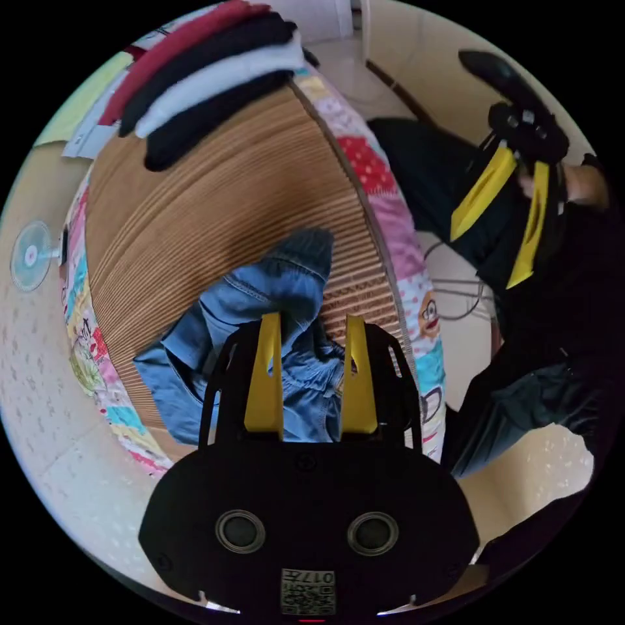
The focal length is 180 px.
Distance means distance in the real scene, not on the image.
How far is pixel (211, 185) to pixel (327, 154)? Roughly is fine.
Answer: Approximately 0.19 m.
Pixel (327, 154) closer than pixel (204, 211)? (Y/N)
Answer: Y
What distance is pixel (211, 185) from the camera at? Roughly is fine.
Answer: Depth: 0.22 m.
